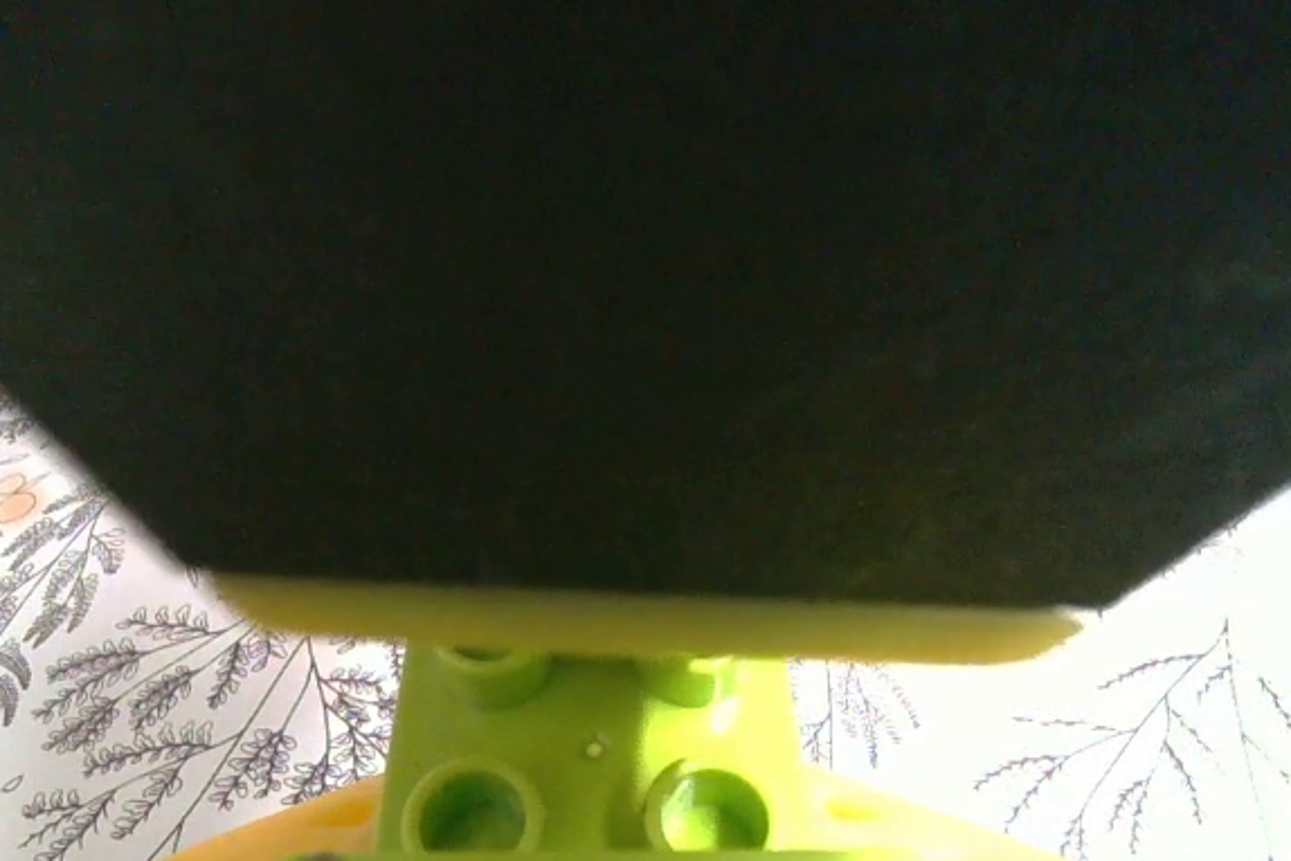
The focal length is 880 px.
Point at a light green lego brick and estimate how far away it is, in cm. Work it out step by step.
Position in the image: (518, 749)
Endpoints: (394, 748), (799, 748)
Apparent size = 799 − 394 = 405 px
Physical size ≈ 3.1 cm
Distance = focal length × physical size ÷ apparent size = 880 × 3.1 ÷ 405 = 6.7 cm
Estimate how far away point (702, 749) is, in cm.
6.6
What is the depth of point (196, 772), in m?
0.18
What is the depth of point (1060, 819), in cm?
16.7
